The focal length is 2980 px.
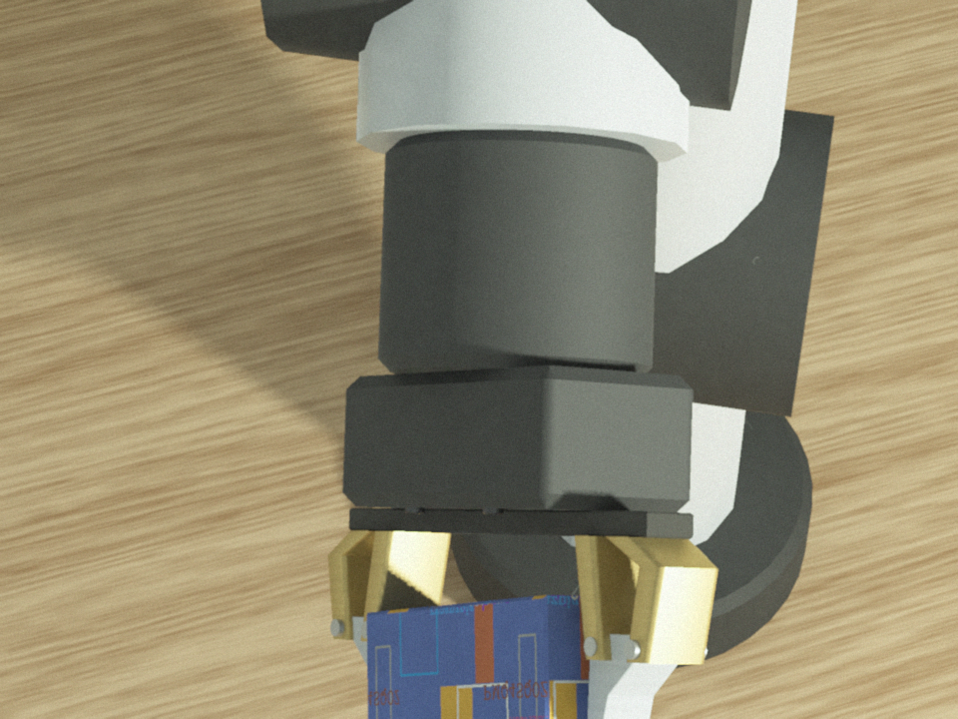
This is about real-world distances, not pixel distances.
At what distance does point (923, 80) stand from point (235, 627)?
419 mm

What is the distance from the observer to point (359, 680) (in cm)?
112.1

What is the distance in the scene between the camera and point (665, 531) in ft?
2.229

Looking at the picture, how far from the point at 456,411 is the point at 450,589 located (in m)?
0.441

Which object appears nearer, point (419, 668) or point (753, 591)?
point (419, 668)

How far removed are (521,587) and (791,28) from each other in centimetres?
26.3

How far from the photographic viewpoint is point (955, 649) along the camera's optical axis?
1133 mm

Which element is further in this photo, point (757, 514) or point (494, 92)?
point (757, 514)

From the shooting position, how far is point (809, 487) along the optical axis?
3.747 ft

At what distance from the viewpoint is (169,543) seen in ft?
3.813

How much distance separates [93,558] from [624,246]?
0.491 metres

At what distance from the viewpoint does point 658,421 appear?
0.704 meters

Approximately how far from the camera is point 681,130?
2.388ft

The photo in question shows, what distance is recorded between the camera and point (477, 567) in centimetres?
112.4

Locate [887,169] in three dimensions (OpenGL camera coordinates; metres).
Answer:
(0.178, 0.083, -1.297)

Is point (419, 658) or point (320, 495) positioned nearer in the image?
point (419, 658)

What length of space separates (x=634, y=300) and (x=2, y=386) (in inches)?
21.56

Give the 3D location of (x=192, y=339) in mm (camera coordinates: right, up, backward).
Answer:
(-118, 8, -1231)

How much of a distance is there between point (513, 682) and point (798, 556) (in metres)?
0.444

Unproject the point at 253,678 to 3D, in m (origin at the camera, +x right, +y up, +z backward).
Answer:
(-0.085, -0.120, -1.122)

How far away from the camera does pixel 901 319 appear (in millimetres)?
1241
